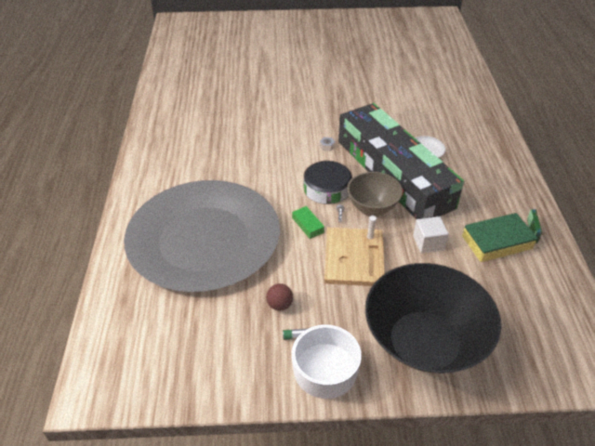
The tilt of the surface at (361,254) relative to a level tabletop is 0 degrees.
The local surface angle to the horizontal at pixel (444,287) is 58 degrees.
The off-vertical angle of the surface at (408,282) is 32 degrees.
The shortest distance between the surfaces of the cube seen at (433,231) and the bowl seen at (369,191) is 4.4 centimeters.
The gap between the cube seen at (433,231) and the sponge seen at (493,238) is 3.8 centimeters.
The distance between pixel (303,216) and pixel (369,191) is 12.9 centimeters.
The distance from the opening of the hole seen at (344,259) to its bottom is 0.5 centimeters.
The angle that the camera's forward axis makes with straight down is 45 degrees.
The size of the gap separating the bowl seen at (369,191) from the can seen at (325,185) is 0.8 centimeters.
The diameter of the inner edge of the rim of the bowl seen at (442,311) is 17.1 centimeters.
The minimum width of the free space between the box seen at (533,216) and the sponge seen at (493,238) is 0.6 centimeters.
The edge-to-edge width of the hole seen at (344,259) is 1.7 centimeters.
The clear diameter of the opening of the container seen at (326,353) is 8.2 centimeters.
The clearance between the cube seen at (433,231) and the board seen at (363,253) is 5.1 centimeters.
